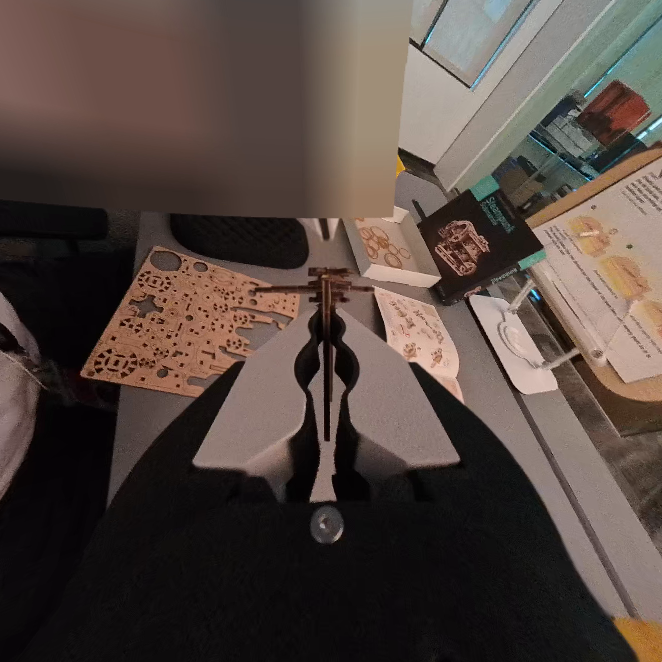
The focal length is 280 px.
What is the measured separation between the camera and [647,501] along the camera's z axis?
5.977ft

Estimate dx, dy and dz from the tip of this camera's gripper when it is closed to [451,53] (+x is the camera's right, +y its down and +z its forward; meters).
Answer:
(1.091, -2.504, 2.364)

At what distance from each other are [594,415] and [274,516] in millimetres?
2917

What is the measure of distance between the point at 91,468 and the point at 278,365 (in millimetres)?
343

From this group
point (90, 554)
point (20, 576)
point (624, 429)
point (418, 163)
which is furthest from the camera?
point (418, 163)

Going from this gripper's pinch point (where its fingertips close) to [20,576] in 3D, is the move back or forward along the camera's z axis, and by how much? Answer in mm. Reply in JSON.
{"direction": "forward", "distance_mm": 88}

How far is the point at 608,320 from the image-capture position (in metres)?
0.41

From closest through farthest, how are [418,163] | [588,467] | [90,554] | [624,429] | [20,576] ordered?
[90,554] < [20,576] < [588,467] < [624,429] < [418,163]

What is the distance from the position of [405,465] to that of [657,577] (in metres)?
0.71

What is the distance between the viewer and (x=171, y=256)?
1.078 feet

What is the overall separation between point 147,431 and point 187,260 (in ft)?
0.65

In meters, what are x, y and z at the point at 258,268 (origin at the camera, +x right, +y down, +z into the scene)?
(-0.099, -0.086, 0.380)

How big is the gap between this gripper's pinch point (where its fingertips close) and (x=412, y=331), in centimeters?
31.2

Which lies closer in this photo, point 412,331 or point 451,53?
point 412,331

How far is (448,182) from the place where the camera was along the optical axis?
323.1cm

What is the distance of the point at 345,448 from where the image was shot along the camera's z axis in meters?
0.08

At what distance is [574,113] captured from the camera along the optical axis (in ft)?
9.01

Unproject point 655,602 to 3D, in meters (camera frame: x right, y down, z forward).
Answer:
(0.472, 0.395, 0.404)

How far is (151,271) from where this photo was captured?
0.30m

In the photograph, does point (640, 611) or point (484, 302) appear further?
point (484, 302)

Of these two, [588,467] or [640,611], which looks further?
[588,467]

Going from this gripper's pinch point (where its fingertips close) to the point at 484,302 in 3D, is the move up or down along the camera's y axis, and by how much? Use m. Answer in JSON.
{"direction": "up", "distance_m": 0.051}

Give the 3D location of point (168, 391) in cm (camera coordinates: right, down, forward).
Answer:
(-14.9, 5.6, 25.5)

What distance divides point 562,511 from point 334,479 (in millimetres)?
379

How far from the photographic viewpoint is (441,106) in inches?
110.96

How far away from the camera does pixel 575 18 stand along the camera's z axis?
2.25 meters
